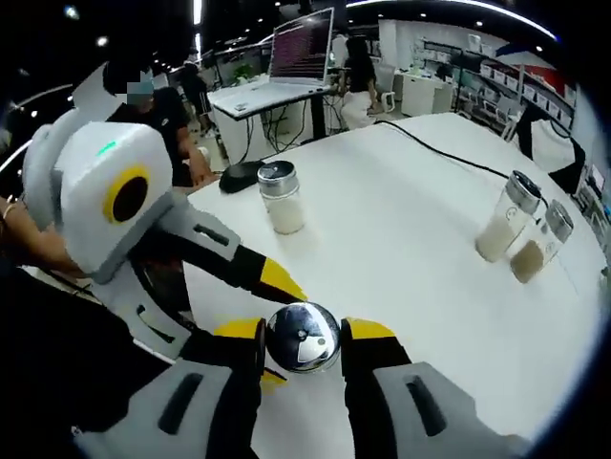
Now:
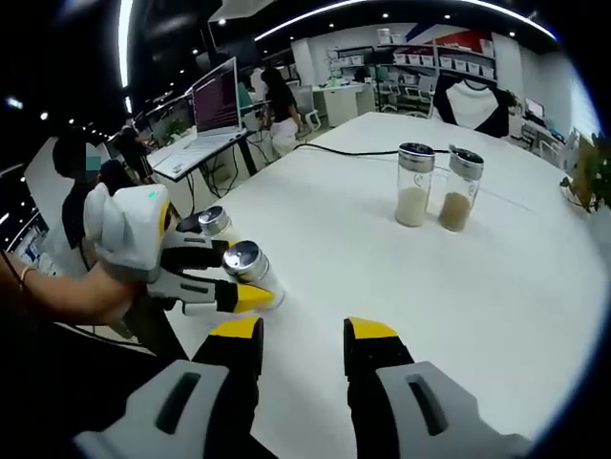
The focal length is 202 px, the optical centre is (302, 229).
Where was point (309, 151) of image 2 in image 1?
[392, 132]
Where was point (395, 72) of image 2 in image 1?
[478, 82]
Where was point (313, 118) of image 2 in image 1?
[389, 99]
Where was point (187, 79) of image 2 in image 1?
[264, 29]
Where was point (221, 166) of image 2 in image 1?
[285, 119]
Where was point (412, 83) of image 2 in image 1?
[492, 99]
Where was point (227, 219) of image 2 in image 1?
[296, 183]
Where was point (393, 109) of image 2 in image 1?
[467, 117]
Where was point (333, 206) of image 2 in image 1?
[415, 204]
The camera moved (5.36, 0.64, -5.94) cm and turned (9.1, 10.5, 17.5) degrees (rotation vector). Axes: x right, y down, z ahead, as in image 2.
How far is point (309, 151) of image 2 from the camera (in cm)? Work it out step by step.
Same point in image 1: (392, 132)
Lens distortion: too large to triangulate
Depth by eye ≈ 60.7 cm
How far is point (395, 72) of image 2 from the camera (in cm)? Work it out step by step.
Same point in image 1: (478, 82)
Lens distortion: too large to triangulate
Depth by eye ≈ 324.7 cm
